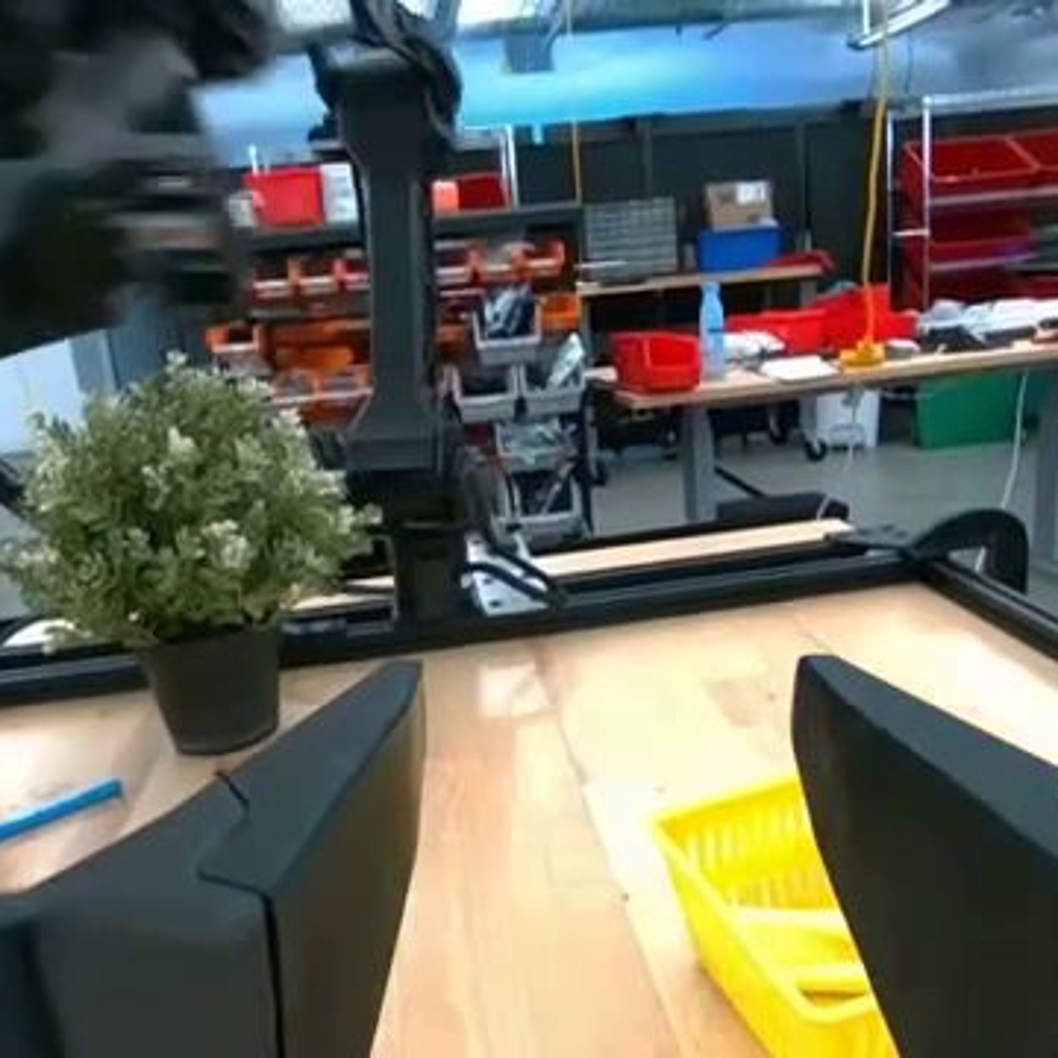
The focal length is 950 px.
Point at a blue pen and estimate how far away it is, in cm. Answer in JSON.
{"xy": [95, 794], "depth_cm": 51.6}
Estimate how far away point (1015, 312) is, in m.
2.696
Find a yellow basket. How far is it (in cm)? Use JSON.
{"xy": [789, 924], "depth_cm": 34.3}
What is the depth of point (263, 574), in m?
0.500
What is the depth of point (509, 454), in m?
2.386
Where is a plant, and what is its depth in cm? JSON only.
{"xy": [195, 524], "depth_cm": 49.1}
